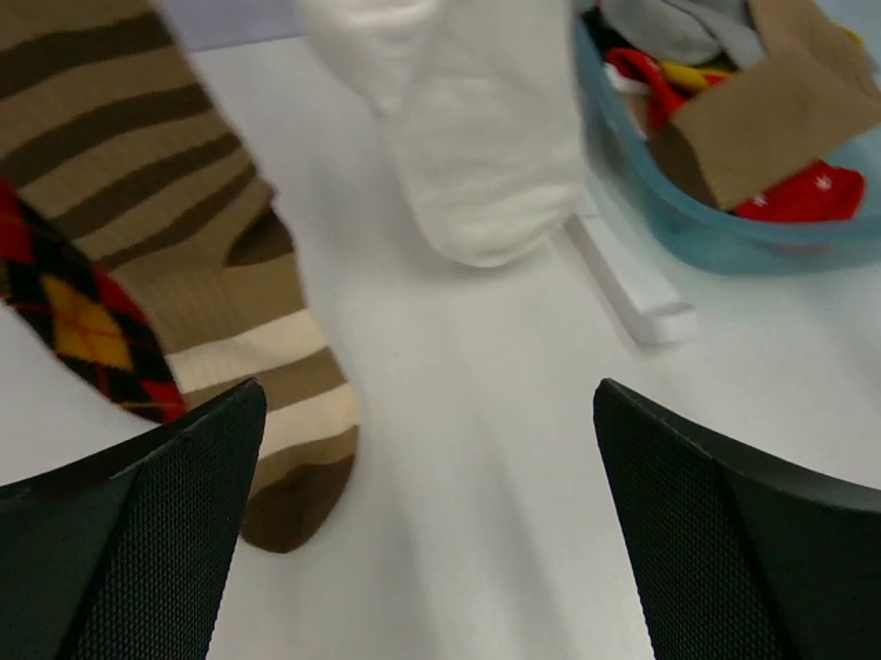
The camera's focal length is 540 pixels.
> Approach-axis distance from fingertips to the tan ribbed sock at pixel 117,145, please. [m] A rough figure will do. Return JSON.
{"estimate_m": 0.08}
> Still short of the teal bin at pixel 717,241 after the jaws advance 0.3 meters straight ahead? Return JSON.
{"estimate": false}
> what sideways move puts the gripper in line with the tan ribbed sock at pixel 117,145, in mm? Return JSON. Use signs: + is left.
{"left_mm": 105}
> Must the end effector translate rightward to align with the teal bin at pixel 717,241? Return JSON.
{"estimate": true}
